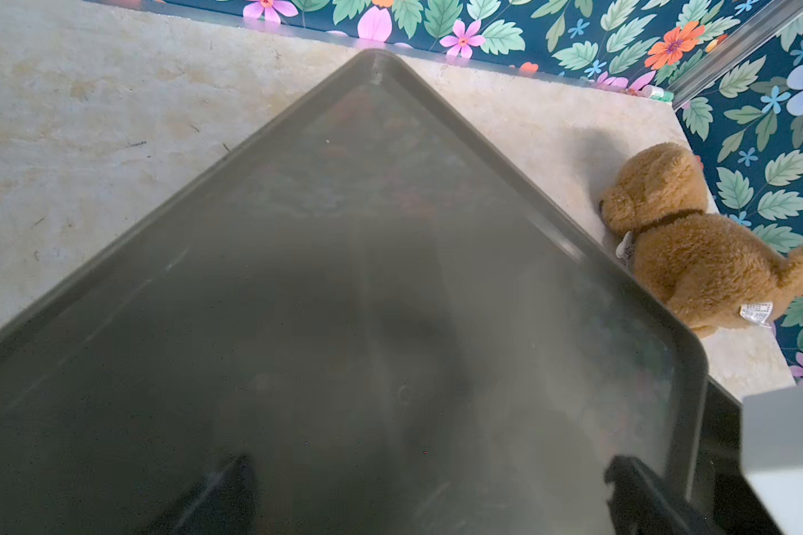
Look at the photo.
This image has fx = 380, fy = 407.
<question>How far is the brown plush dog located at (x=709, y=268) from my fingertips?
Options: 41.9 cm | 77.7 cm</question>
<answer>41.9 cm</answer>
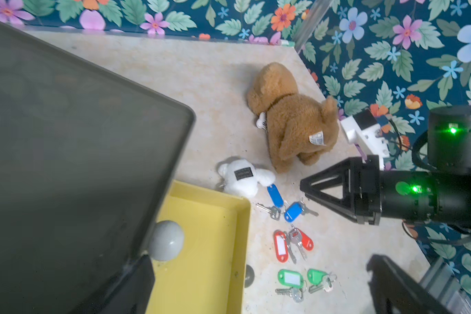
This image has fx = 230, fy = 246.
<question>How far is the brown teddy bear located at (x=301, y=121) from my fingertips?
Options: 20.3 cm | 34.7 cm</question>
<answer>34.7 cm</answer>
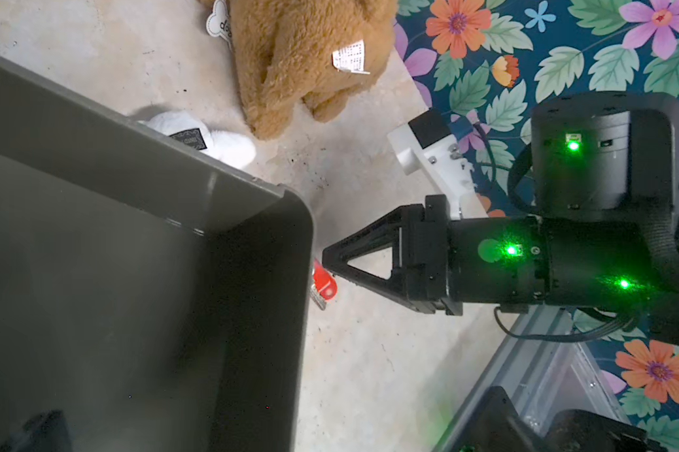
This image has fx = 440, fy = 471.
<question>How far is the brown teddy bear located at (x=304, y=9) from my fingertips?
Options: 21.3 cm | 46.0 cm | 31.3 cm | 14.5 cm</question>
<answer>31.3 cm</answer>
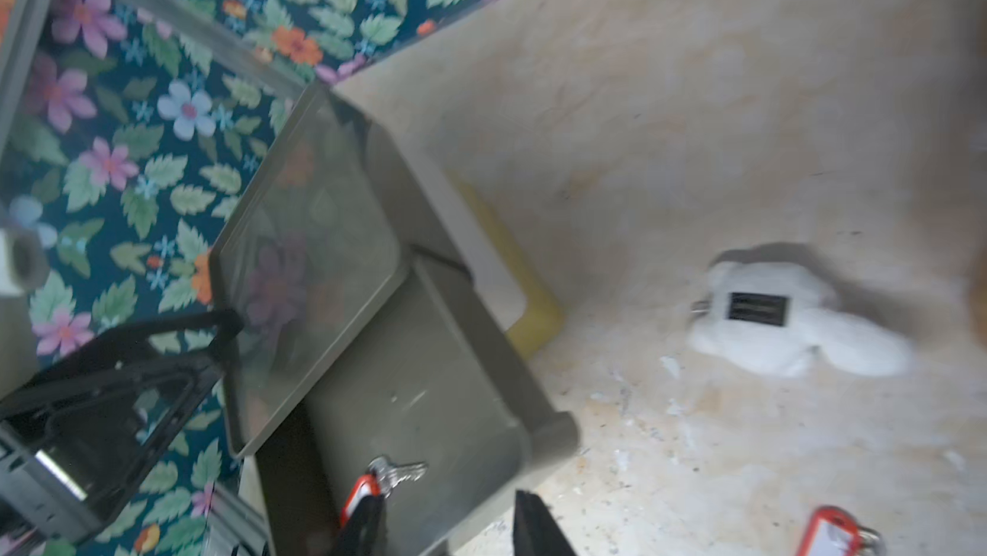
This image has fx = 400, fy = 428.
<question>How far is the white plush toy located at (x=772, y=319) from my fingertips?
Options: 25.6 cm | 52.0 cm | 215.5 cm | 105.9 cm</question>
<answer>25.6 cm</answer>
